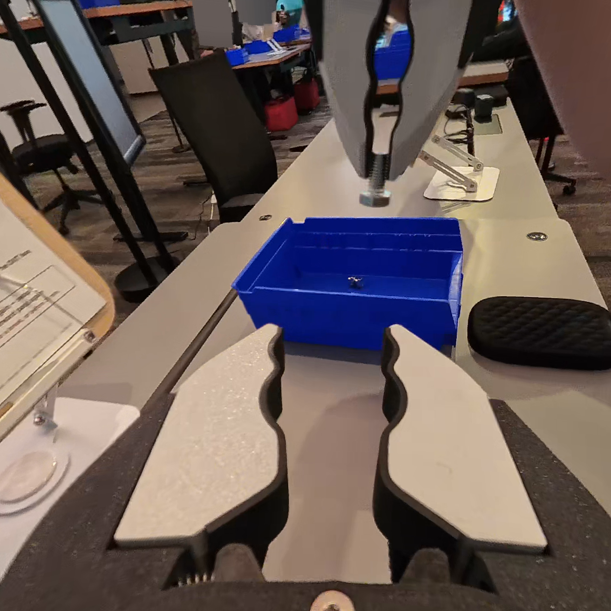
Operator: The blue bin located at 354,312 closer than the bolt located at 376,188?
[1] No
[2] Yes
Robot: [1]
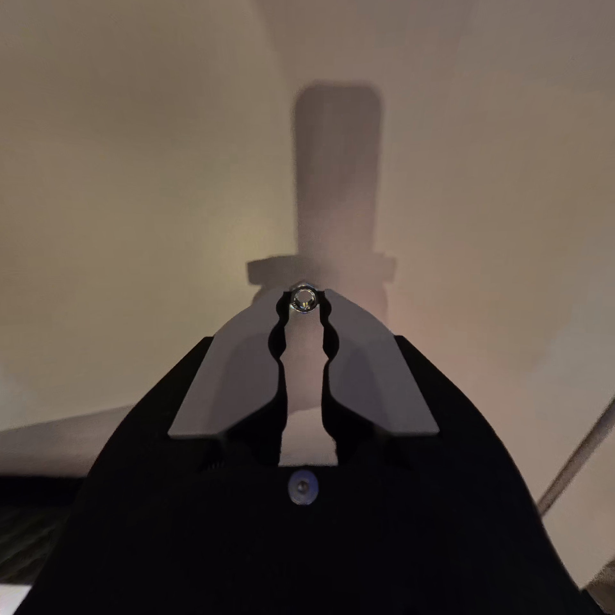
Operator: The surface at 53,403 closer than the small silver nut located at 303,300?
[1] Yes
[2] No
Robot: [2]
